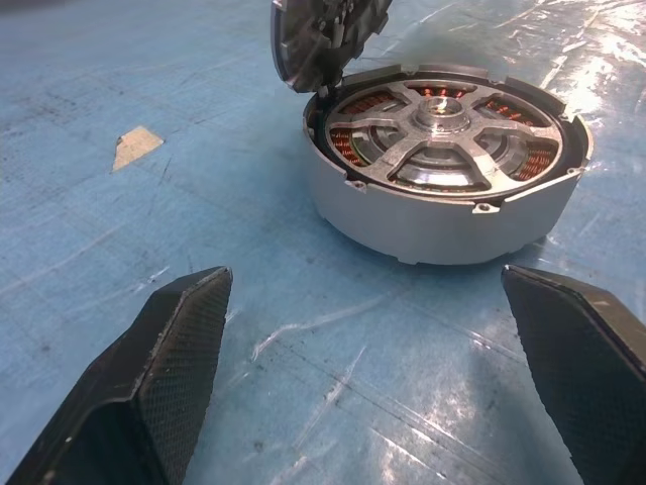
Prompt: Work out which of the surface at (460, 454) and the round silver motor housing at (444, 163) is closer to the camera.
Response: The surface at (460, 454)

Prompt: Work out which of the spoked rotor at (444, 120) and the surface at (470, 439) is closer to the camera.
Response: The surface at (470, 439)

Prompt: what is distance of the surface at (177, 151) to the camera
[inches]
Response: 7.5 in

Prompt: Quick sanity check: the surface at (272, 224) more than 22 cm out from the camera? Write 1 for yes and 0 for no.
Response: 0

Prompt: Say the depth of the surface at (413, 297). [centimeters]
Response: 12.7 cm

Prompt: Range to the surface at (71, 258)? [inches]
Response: 5.6 in

